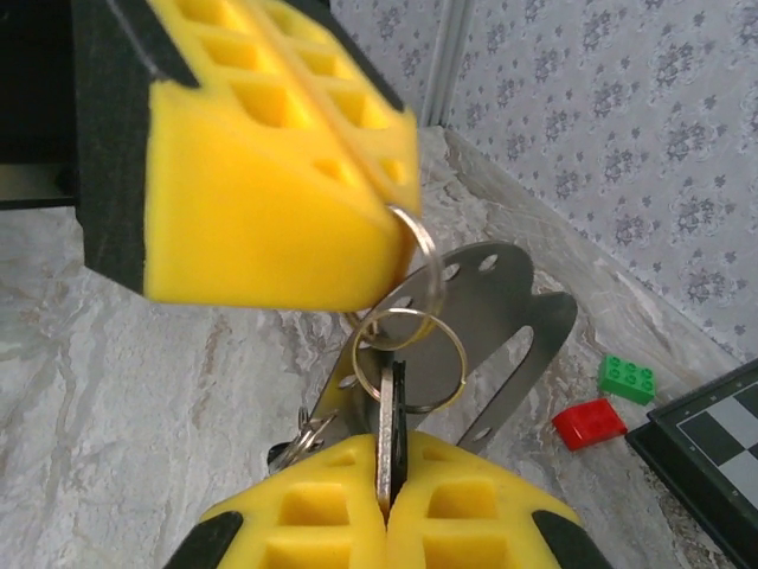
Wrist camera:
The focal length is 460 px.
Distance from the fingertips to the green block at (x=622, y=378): 43.6cm.
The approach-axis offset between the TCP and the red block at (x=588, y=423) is 24.8cm.
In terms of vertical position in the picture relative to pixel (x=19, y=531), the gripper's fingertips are further up.
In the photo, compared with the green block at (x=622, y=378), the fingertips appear lower.
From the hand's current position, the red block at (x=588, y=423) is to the right.
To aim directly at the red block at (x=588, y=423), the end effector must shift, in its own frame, down.
